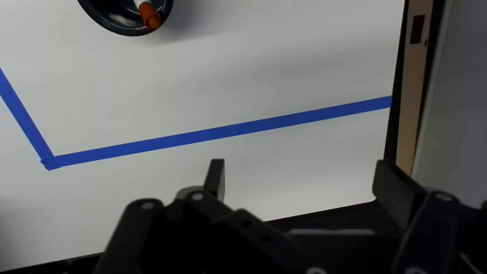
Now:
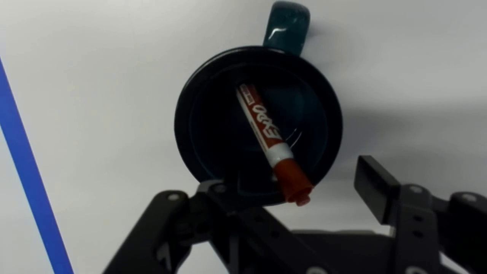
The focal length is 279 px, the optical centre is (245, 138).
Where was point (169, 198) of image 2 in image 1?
on the gripper
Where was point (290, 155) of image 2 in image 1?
[147, 0]
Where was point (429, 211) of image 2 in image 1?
on the gripper
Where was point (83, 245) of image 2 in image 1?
[38, 104]
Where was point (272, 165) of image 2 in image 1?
[137, 5]
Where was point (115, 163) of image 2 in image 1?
[45, 35]
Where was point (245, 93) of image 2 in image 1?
out of view
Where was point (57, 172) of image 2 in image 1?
[2, 45]
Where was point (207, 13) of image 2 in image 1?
out of view
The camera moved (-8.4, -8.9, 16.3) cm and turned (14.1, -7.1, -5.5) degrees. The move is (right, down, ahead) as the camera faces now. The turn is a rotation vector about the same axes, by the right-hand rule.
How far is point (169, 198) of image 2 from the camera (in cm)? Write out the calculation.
Same point in image 1: it moves with the camera, so can't triangulate
Estimated depth: about 11.1 cm
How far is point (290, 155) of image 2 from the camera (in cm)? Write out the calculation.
Same point in image 1: (147, 0)
Lens distortion: small
Corrected for the turn = (147, 0) rotated by (-14.1, 7.1, 5.5) degrees = (200, 74)
Shift in x = 200 - 290 = -90 px
Pixels from centre = 200 - 245 = -45 px
Depth = (focal length * move right - pixels from centre * move ahead) / shift = (279 * (-8.4) - (-45) * 16.3) / (-90) = (-2343.6 - (-733.5)) / (-90) = -1610.1 / (-90) = 17.9 cm
